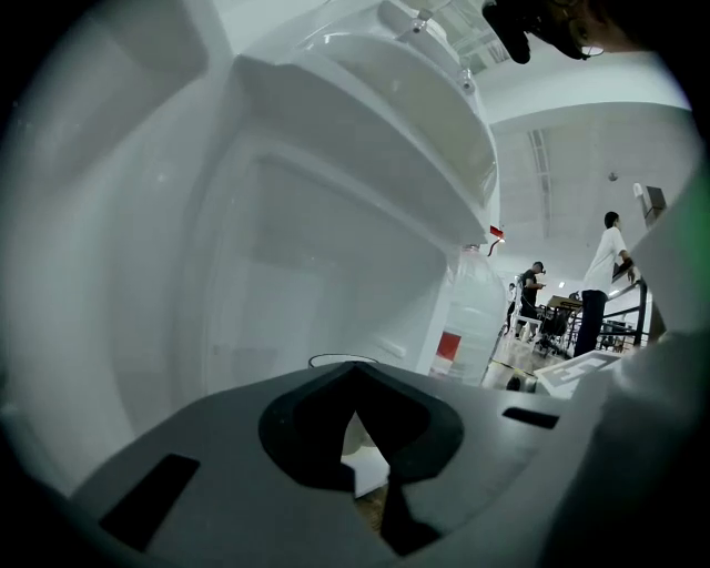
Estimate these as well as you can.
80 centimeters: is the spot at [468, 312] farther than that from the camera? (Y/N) N
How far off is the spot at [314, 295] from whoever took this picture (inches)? Approximately 10.9 inches.
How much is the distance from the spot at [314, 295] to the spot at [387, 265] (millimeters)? I'd say 131 millimeters.
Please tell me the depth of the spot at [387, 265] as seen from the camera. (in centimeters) The depth is 27.1 centimeters.
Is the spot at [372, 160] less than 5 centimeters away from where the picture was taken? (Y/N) N
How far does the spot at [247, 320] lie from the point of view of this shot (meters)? About 0.225 meters.
